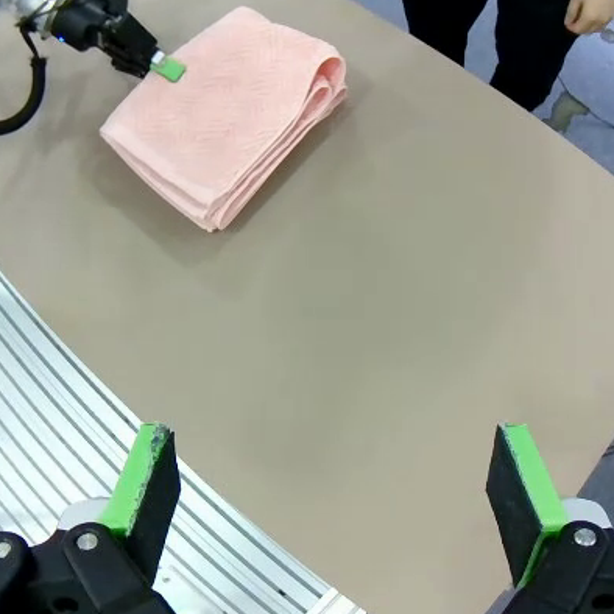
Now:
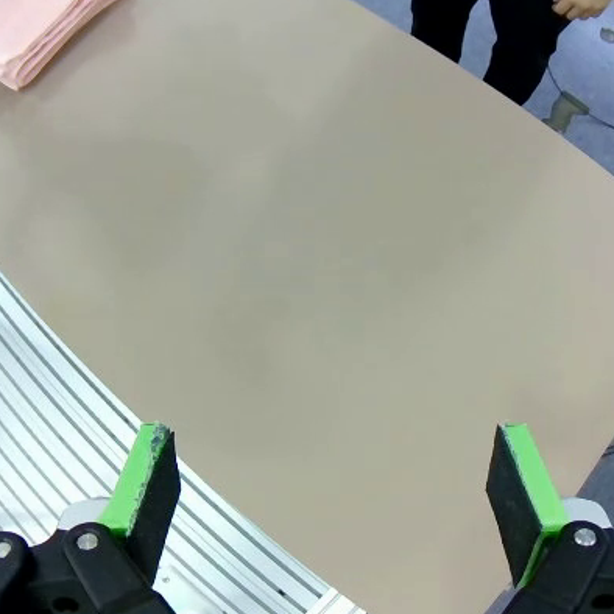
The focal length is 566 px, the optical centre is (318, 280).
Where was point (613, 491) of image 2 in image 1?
[613, 492]
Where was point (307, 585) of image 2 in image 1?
[308, 585]
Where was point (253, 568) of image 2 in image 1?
[253, 568]
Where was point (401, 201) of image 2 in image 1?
[401, 202]
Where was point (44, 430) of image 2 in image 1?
[44, 430]
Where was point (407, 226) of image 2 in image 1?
[408, 227]
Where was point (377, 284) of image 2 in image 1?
[378, 284]
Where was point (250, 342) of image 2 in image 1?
[250, 342]
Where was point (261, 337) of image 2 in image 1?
[261, 337]
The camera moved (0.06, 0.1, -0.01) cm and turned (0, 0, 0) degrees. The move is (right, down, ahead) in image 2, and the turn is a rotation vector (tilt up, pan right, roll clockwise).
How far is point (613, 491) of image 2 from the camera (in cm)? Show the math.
In image 1: (613, 492)
Lens distortion: too large to triangulate
Estimated depth ≈ 130.6 cm
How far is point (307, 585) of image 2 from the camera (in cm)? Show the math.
In image 1: (308, 585)
Lens distortion: too large to triangulate
Estimated depth ≈ 66.1 cm
